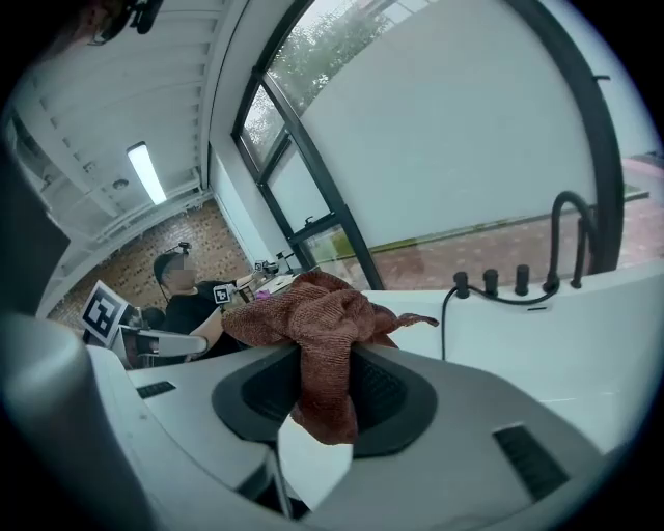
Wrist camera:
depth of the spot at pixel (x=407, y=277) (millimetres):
1145
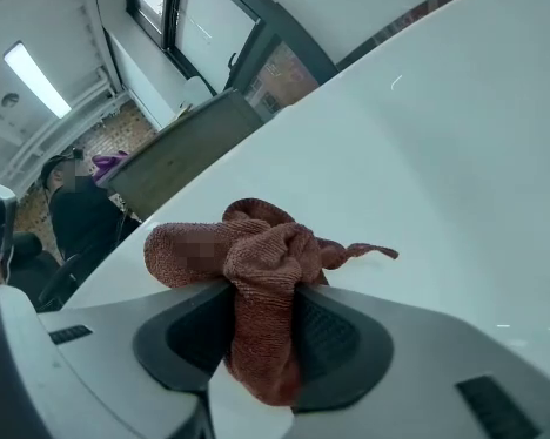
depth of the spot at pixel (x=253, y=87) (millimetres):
920
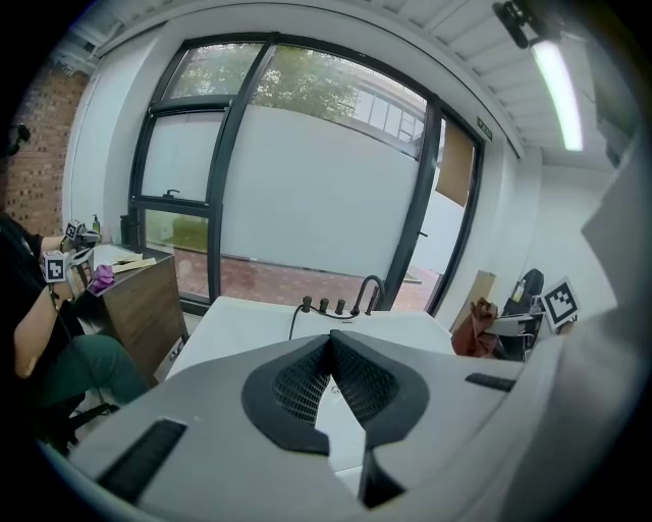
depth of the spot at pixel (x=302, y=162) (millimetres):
1006
